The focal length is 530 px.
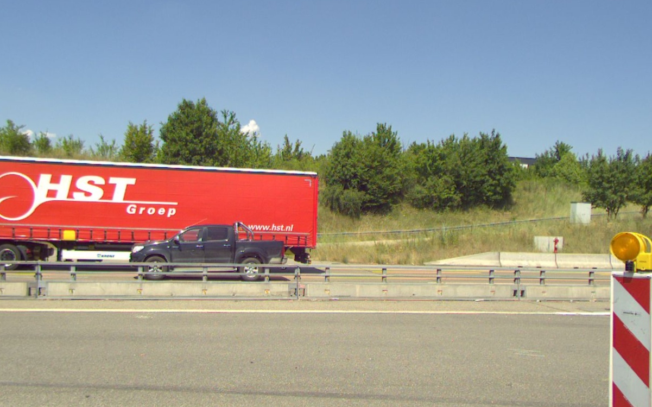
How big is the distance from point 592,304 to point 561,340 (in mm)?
5270

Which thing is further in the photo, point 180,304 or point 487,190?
point 487,190

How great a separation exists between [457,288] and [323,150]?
1620 inches

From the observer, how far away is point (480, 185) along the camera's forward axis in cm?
5676

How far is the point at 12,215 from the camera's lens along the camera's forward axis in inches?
724

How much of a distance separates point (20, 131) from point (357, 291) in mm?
36736

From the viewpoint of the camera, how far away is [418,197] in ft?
175

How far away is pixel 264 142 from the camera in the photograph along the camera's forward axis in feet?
156

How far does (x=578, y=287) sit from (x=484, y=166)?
4391 cm

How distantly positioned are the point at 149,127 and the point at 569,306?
126 ft

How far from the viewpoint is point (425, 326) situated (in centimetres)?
863

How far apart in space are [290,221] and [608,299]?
1717 cm

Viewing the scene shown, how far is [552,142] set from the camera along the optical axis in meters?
73.8

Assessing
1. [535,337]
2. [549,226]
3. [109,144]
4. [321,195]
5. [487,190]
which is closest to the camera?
[535,337]

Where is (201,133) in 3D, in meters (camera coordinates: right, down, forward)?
(-9.94, -5.34, 42.06)

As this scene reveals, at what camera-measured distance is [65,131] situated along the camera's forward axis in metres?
43.2

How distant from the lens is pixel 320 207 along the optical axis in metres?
21.3

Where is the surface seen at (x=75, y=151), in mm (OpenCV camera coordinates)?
(-20601, -4188, 42673)

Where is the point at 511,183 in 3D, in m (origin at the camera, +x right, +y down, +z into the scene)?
(19.73, -1.98, 59.49)

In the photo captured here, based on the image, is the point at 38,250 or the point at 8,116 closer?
the point at 38,250

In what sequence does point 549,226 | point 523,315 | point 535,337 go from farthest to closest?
point 549,226 → point 523,315 → point 535,337

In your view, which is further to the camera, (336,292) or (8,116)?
(8,116)

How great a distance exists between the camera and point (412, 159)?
5293 cm
